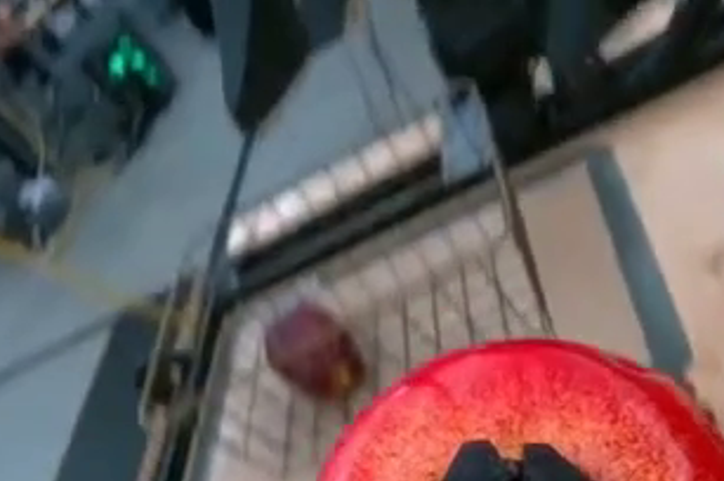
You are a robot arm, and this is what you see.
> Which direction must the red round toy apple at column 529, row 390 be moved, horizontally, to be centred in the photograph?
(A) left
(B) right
A
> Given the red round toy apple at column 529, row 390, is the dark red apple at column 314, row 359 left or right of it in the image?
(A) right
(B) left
B
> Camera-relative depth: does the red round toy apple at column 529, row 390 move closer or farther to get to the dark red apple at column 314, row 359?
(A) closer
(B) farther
B
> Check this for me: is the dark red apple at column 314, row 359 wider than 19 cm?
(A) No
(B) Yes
A
